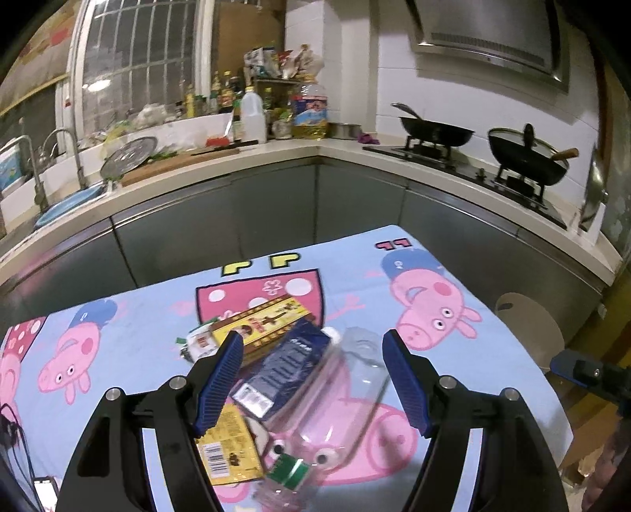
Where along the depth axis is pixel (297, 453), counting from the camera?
I'd say 0.192 m.
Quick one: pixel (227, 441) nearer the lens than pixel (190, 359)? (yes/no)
Yes.
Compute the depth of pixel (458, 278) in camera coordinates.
Somewhere near 0.672 m.
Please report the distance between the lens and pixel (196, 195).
About 0.618 m.
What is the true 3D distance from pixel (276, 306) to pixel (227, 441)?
About 0.178 m apart.
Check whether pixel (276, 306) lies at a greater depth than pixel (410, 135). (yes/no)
No.
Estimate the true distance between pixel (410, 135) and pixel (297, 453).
About 1.040 m.
